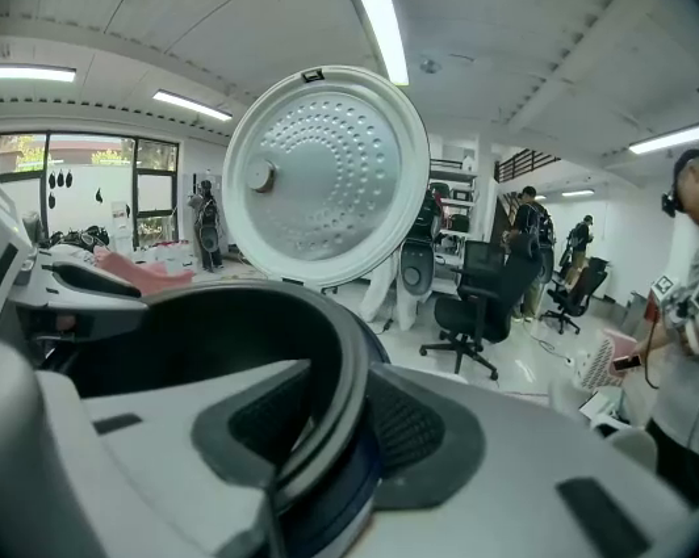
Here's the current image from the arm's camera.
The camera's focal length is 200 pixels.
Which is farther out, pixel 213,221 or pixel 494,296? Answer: Pixel 213,221.
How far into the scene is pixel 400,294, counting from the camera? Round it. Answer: 7 feet.
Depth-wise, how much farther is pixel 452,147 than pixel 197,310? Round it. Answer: 10 feet.
